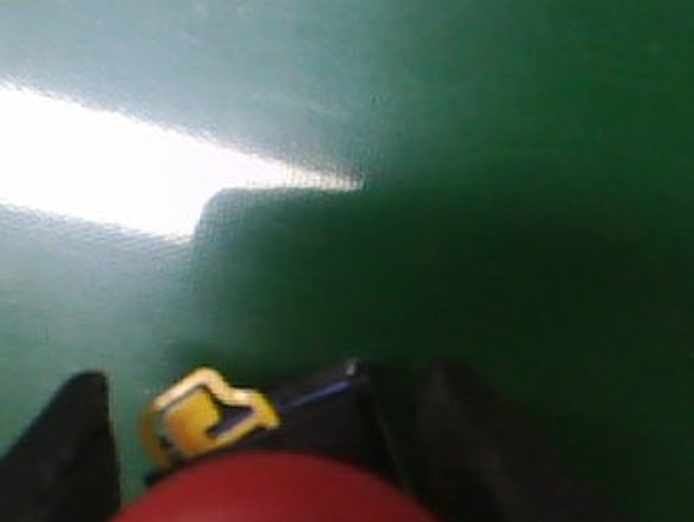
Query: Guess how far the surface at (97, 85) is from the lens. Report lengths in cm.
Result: 15.8cm
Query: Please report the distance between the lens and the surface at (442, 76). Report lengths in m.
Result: 0.160m
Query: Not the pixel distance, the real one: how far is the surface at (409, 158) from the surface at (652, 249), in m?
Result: 0.039m
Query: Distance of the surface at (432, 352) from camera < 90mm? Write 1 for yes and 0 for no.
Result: 0
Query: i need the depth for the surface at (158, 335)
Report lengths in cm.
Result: 15.9cm
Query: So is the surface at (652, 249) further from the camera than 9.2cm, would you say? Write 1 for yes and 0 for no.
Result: 1
